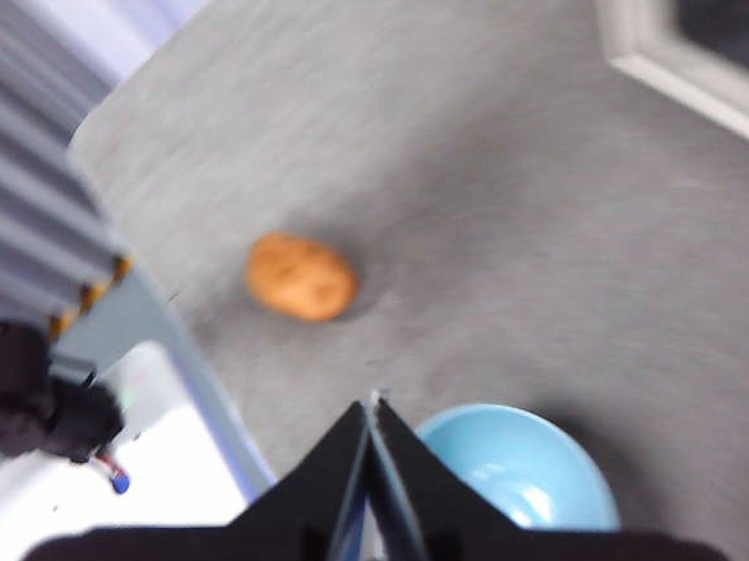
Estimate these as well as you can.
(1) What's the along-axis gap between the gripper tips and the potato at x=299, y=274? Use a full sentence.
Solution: Depth-wise, along the approach, the potato at x=299, y=274 lies in front of the fingers by 0.286 metres.
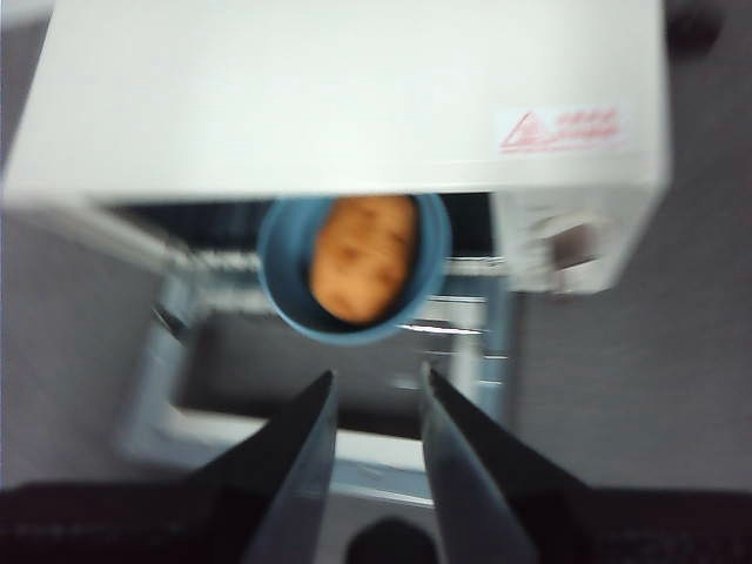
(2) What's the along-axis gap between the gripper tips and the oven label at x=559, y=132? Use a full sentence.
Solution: Depth-wise, along the approach, the oven label at x=559, y=132 lies in front of the fingers by 0.129 metres.
